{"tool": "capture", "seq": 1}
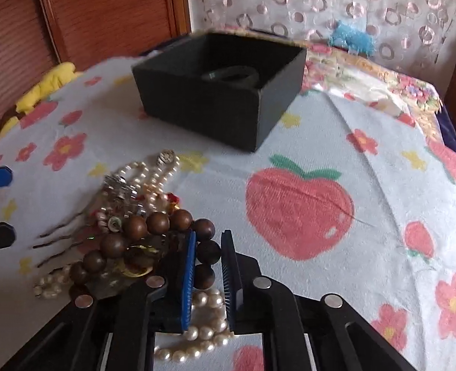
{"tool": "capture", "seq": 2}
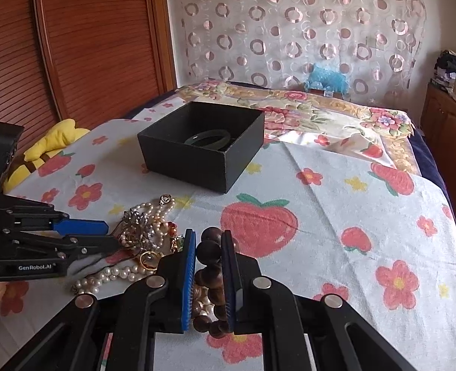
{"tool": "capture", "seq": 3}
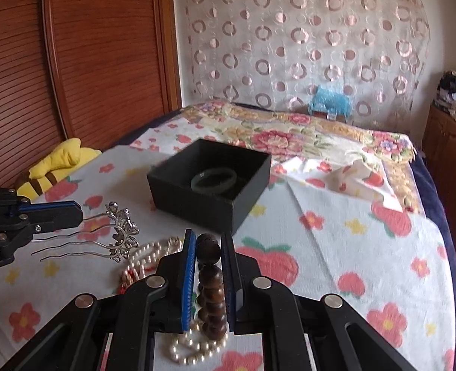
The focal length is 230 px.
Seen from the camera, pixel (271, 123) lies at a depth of 1.311 meters.
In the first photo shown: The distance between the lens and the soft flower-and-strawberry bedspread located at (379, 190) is 0.159 meters.
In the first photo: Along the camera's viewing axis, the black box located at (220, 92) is 0.153 meters out.
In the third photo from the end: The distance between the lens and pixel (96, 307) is 0.061 meters.
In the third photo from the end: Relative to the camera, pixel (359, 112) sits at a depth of 0.225 meters.
